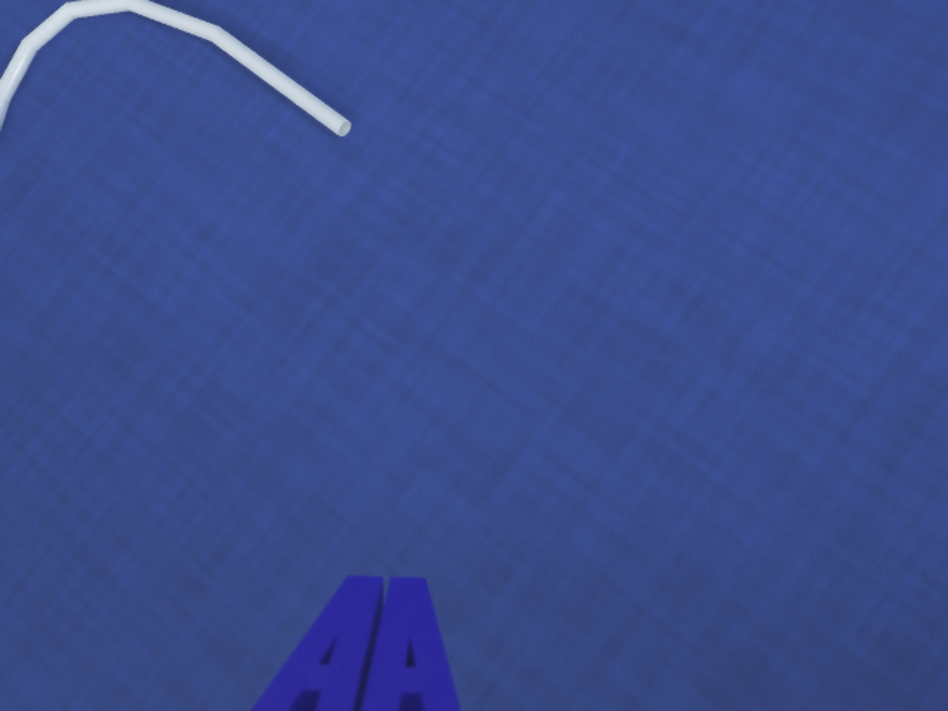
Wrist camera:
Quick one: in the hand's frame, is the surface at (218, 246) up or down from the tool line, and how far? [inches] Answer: 0.4 inches up.
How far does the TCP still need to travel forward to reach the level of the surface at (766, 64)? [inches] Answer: 5.4 inches.
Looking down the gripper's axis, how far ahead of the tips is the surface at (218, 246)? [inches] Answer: 5.3 inches.
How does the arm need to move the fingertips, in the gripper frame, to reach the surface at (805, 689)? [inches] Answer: 3.1 inches right, 2.6 inches down, 2.2 inches forward.
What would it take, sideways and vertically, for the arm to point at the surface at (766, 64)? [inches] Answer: 3.2 inches right, 2.2 inches up.
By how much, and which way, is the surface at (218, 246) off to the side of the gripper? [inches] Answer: 2.4 inches left.
